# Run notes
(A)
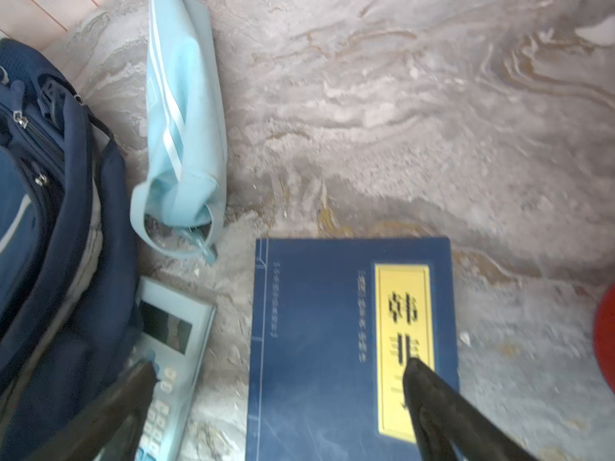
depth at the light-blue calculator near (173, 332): 19.7 centimetres
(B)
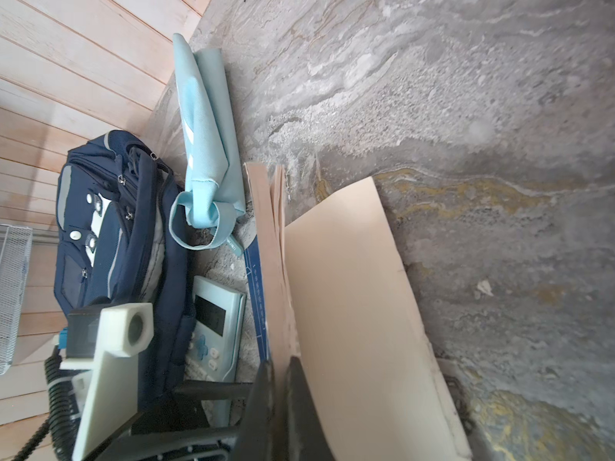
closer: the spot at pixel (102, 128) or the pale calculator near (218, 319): the pale calculator near (218, 319)
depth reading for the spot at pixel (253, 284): 21.3 centimetres
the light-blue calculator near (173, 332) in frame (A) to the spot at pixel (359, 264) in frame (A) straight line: 15.3 centimetres
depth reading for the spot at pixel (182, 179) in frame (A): 16.5 centimetres
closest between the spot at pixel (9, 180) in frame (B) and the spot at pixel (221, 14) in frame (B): the spot at pixel (221, 14) in frame (B)
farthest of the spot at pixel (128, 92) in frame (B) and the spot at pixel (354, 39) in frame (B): the spot at pixel (128, 92) in frame (B)
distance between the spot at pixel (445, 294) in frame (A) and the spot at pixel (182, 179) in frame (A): 17.6 centimetres
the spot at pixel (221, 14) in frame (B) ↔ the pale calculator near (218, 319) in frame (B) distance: 36.9 centimetres
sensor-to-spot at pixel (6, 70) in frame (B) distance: 37.7 centimetres
